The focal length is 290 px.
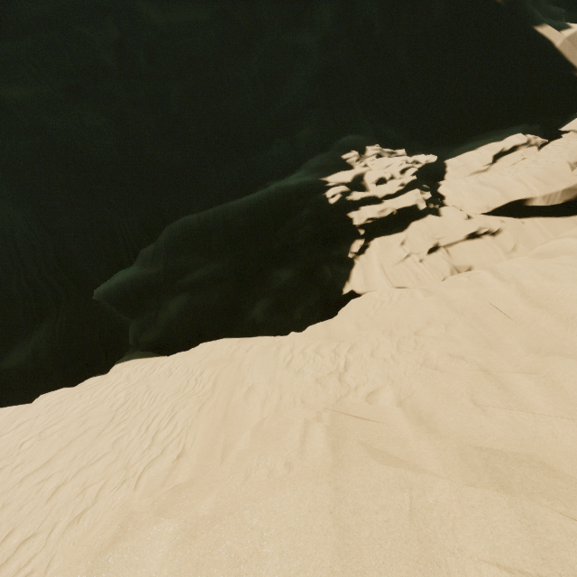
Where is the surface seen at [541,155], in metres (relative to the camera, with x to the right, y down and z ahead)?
(12.37, -6.51, 14.12)

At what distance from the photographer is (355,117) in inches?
728

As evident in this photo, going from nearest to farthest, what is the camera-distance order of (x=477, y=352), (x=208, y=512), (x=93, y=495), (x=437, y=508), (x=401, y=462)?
1. (x=437, y=508)
2. (x=401, y=462)
3. (x=208, y=512)
4. (x=477, y=352)
5. (x=93, y=495)

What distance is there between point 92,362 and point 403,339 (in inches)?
832

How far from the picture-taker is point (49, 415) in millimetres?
8781

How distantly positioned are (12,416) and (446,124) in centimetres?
2549

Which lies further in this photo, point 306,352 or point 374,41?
point 374,41

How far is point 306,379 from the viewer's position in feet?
17.1

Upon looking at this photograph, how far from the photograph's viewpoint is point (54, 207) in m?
18.8

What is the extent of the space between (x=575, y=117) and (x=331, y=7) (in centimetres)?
1440

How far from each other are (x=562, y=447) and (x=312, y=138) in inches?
746

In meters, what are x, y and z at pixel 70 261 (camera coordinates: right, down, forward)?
(-14.63, -1.79, 19.39)

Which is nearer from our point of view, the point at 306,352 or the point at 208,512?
the point at 208,512

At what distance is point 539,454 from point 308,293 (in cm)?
1141

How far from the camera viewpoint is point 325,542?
6.10ft

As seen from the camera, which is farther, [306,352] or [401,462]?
[306,352]

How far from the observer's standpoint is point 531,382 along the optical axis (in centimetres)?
333

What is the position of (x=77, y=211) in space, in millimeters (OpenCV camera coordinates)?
(-13580, -4951, 18531)

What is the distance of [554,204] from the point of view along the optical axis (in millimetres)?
11859

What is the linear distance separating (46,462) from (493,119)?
83.6 ft

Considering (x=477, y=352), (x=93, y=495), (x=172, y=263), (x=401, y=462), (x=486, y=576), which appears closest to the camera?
(x=486, y=576)

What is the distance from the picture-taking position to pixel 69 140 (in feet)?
58.8

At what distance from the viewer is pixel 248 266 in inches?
608
